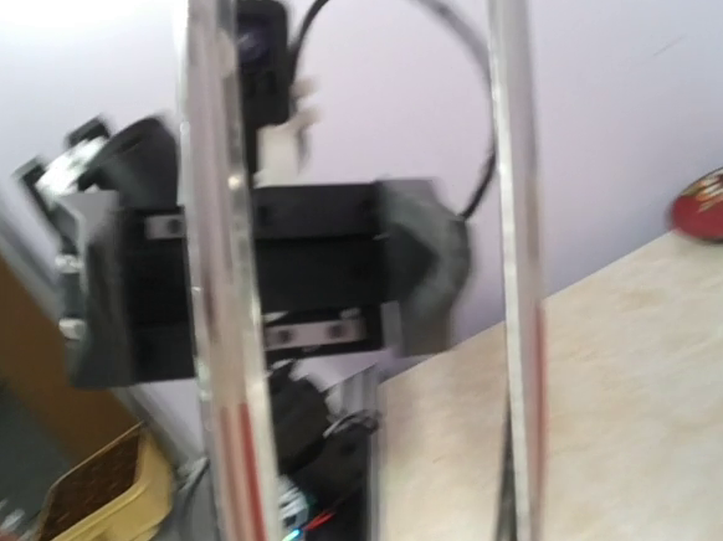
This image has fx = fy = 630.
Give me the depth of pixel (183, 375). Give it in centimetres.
approximately 21.7 cm
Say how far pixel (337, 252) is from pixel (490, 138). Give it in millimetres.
approximately 494 mm
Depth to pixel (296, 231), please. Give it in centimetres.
approximately 22.8 cm
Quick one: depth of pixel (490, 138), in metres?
approximately 0.689 m
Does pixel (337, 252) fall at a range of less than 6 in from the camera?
no
